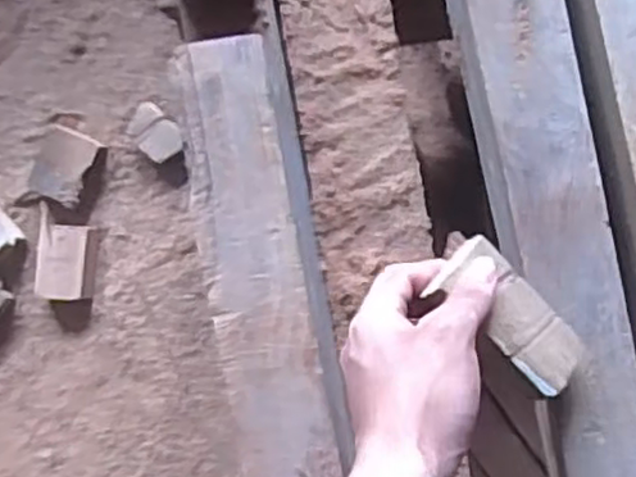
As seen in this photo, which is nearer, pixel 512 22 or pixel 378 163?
pixel 512 22

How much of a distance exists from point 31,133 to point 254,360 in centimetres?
54.2

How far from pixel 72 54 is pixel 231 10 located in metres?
0.416

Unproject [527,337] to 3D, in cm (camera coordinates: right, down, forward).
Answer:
(10.4, 4.9, 41.5)

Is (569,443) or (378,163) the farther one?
(378,163)

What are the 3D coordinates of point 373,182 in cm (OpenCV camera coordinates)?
(3.8, -3.5, 55.0)

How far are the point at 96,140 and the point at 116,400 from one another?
251 millimetres

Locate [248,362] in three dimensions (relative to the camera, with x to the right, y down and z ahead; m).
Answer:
(-0.033, 0.065, 0.464)

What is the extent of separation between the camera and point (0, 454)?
92.3 cm

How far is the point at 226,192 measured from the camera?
1.527 ft

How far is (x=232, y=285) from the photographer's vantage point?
1.528 feet

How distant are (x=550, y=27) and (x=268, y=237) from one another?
18.4cm

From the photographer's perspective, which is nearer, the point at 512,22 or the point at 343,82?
the point at 512,22

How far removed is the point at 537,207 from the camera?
1.473ft

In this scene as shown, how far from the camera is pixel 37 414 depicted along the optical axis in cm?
91.1

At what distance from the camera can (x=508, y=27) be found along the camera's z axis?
450mm

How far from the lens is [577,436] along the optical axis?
0.448m

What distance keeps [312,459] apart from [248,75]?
0.666 ft

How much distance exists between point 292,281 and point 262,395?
0.204 feet

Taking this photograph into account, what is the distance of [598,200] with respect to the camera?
0.442 m

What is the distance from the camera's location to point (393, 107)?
55.0cm
